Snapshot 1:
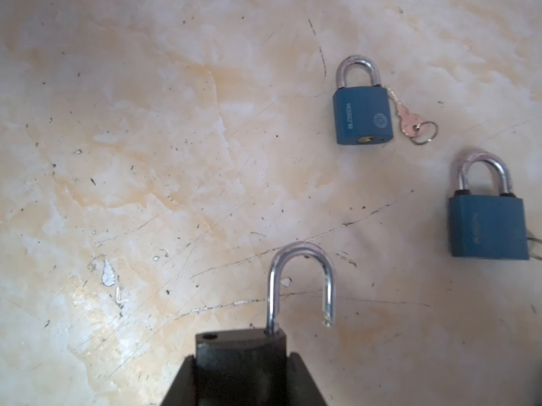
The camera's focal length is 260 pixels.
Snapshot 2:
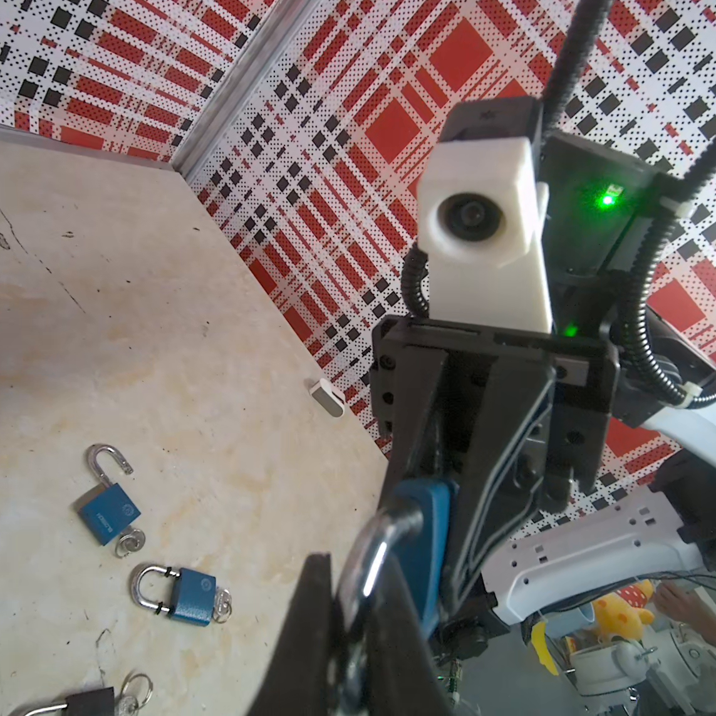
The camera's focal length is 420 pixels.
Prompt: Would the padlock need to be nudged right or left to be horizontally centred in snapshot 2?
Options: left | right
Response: right

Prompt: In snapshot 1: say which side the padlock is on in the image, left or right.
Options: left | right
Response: right

